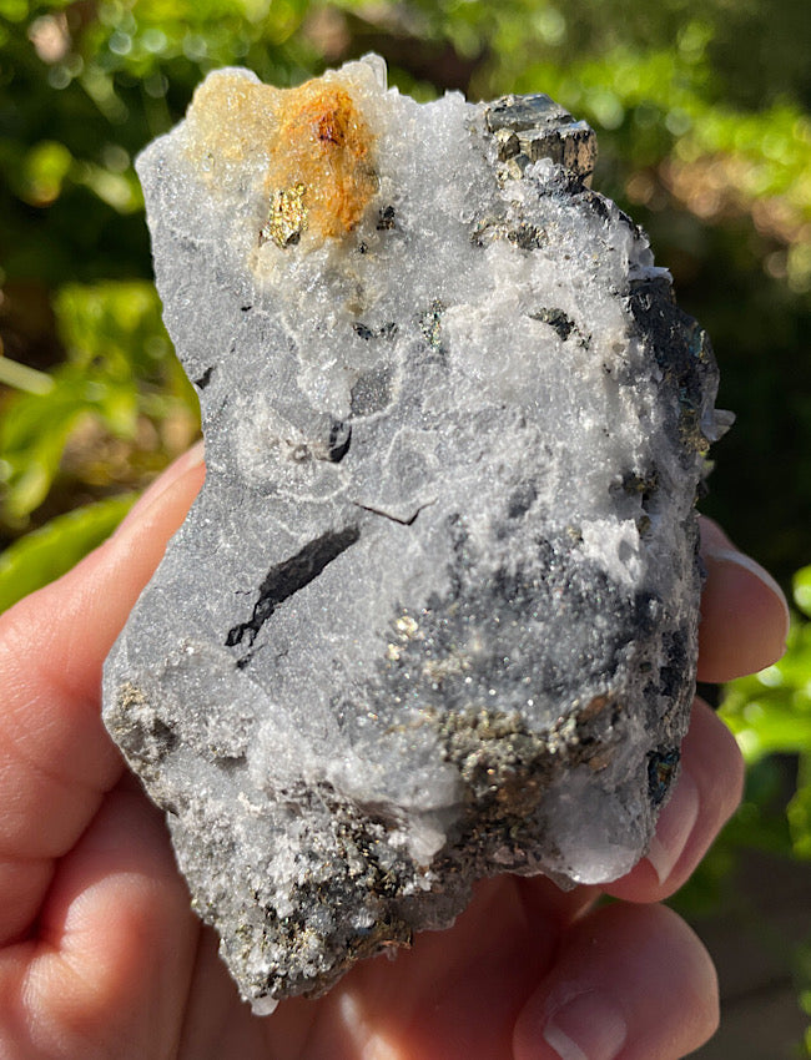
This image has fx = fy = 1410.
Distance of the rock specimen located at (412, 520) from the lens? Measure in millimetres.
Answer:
Somewhere near 121 mm.
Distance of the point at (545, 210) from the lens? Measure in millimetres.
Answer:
Somewhere near 127 mm.
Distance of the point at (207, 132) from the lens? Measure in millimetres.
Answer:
Somewhere near 136 mm.
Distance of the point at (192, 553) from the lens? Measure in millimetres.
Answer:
Somewhere near 131 mm.
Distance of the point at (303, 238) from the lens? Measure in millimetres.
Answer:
Somewhere near 129 mm.
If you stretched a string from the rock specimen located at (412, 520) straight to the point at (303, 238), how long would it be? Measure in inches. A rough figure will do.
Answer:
Close to 1 in.
